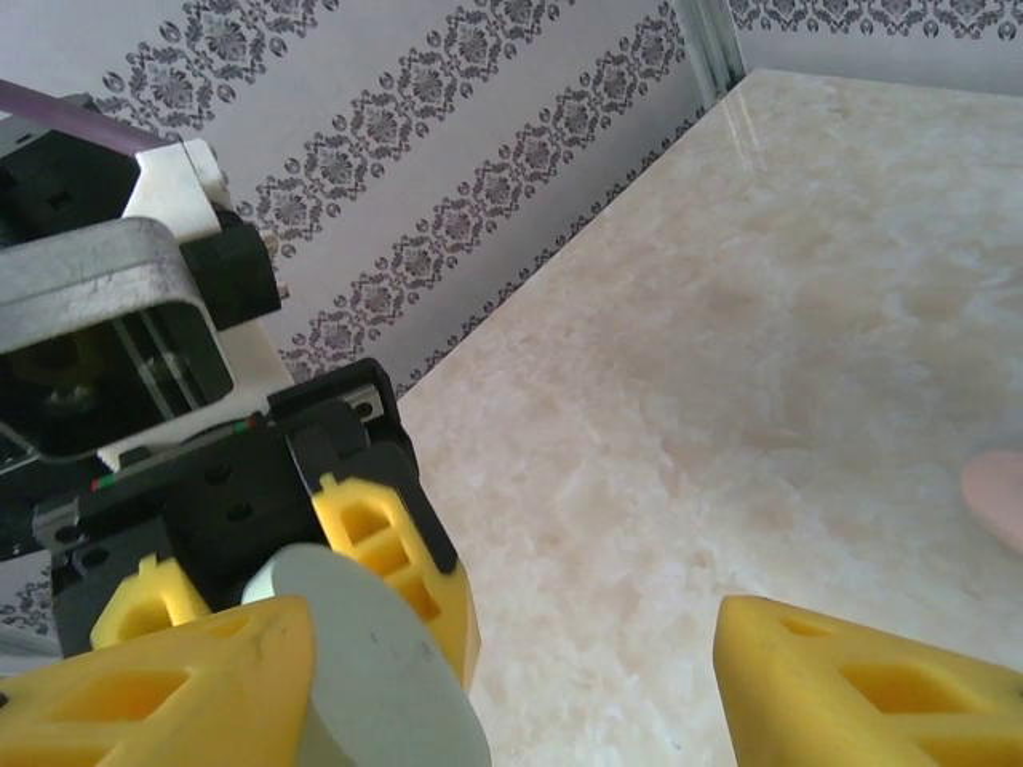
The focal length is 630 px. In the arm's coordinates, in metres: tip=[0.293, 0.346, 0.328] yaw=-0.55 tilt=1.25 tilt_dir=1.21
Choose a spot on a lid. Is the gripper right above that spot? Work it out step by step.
Lid: pixel (376, 679)
Going straight down, the gripper lands: below the picture
Error right in the picture ≈ -0.031 m
Error up in the picture ≈ 0.000 m
Picture right, in the arm's axes = (cos(yaw), sin(yaw)) = (cos(-0.55), sin(-0.55)) = (0.853, -0.523)
Picture up, in the arm's axes = (-sin(yaw), cos(yaw)) = (0.523, 0.853)
Move = error right * picture right + error up * picture up = -0.031 * (0.853, -0.523) + 0.000 * (0.523, 0.853) = (-0.026, 0.016) m
Goal = tip + move = (0.293, 0.346) + (-0.026, 0.016) = (0.267, 0.362) m
Distance to move = sqrt((-0.026)^2 + 0.016^2) = 0.031 m
Lined up (within 0.02 m)? 0.031 >= 0.02, so no
